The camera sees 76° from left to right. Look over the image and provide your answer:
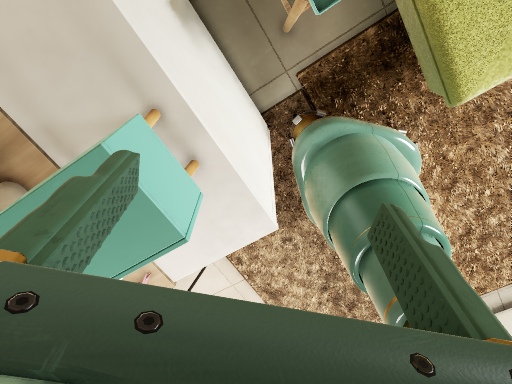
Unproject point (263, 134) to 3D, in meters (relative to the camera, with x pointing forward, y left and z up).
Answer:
(1.177, -0.027, 0.206)

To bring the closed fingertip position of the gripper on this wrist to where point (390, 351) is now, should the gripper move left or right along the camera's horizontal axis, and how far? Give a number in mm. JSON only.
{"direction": "right", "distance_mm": 23}

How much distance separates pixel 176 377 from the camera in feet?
0.162

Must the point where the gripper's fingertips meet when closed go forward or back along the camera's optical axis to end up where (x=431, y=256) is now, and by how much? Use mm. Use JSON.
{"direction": "back", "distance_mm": 34}

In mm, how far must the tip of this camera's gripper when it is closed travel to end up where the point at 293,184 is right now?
1364

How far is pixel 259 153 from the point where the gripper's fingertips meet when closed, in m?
0.811

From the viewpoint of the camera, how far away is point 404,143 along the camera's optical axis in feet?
3.720

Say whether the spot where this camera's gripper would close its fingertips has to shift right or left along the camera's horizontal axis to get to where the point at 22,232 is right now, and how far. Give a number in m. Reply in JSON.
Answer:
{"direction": "left", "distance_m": 0.063}

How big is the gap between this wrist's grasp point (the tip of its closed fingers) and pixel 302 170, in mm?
1048

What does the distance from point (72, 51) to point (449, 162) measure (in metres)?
1.464

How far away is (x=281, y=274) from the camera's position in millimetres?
1759

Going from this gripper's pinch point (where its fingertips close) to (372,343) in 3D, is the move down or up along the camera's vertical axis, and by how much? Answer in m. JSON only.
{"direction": "down", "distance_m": 0.027}

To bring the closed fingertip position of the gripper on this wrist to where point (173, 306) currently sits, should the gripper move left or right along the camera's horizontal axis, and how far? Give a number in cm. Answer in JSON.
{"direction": "left", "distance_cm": 1.7}

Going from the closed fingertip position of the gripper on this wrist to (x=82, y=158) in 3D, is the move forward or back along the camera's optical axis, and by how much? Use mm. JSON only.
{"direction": "forward", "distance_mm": 239}

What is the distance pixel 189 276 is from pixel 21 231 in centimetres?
178.1

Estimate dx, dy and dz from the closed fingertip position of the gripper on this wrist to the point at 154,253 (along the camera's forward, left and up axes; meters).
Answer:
(0.305, 0.143, -0.083)

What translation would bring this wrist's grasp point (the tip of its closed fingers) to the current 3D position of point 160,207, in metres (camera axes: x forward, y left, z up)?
(0.273, 0.126, -0.018)

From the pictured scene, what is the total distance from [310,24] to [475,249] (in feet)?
4.473

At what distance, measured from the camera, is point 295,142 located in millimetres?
1207

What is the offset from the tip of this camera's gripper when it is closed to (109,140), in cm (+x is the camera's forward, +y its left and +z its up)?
(24.7, 18.0, 6.5)
